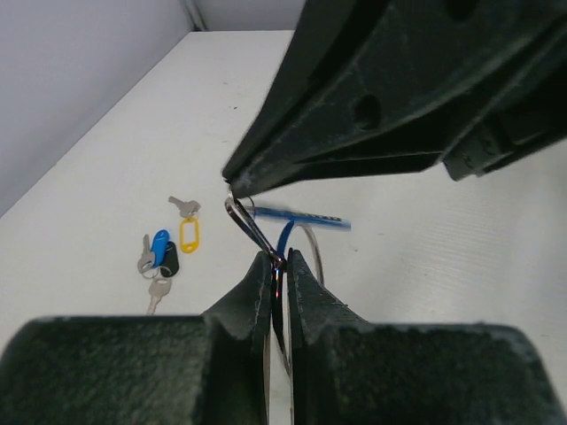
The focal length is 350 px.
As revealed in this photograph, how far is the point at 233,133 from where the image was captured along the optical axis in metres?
0.493

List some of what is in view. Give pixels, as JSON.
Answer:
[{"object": "blue tag", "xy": [297, 217]}]

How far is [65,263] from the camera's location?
1.395 feet

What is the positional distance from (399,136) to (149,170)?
44.6cm

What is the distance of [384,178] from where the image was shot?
0.380 m

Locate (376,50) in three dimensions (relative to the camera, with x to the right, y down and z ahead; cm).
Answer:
(1.9, -3.4, 7.1)

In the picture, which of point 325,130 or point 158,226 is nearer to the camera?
point 325,130

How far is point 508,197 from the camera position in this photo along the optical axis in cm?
33.0

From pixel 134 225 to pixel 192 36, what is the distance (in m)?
0.483

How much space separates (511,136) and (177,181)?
42.5cm

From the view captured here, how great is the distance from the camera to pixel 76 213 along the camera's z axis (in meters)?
0.476

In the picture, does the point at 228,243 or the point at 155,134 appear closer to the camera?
the point at 228,243

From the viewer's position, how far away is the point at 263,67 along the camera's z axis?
1.894 ft

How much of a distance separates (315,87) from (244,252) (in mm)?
289

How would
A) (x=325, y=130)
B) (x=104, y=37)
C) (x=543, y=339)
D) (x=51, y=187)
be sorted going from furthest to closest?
1. (x=104, y=37)
2. (x=51, y=187)
3. (x=543, y=339)
4. (x=325, y=130)

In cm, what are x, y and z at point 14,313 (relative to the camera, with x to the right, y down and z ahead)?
(-31.2, 11.3, 39.8)

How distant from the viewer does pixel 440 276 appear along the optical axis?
0.991 feet

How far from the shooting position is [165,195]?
1.484ft
